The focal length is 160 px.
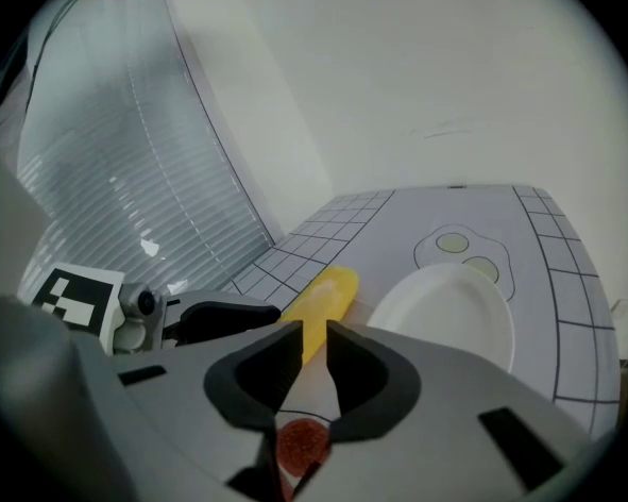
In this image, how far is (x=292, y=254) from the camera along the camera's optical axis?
348 mm

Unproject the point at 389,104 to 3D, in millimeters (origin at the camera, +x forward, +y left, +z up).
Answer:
(271, -176, 339)

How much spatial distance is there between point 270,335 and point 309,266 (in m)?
0.201

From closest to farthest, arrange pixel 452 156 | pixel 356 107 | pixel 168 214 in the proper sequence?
pixel 452 156, pixel 168 214, pixel 356 107

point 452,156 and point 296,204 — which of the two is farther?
point 296,204

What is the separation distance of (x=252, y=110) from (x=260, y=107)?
29mm

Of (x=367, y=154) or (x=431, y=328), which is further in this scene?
(x=367, y=154)

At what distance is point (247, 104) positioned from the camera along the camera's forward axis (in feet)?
1.062

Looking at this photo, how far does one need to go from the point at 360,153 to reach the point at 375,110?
12.7 cm

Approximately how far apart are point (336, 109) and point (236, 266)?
519 mm

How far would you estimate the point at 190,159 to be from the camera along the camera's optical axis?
0.294 meters

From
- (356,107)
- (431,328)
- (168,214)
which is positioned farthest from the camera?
(356,107)

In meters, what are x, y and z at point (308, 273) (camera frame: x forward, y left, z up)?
(0.270, 0.009, -0.039)

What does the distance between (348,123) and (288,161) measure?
0.664 ft

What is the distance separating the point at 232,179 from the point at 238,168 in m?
0.035

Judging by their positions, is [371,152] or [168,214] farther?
[371,152]

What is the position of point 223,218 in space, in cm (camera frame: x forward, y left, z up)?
(37.3, 23.0, 8.1)

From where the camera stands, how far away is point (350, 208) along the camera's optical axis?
0.423 m

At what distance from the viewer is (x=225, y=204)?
0.371 meters

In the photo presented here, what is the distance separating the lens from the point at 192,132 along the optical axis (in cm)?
27.8

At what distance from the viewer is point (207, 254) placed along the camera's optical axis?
0.359m

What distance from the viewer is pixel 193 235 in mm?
333

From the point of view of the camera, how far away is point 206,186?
1.094 ft
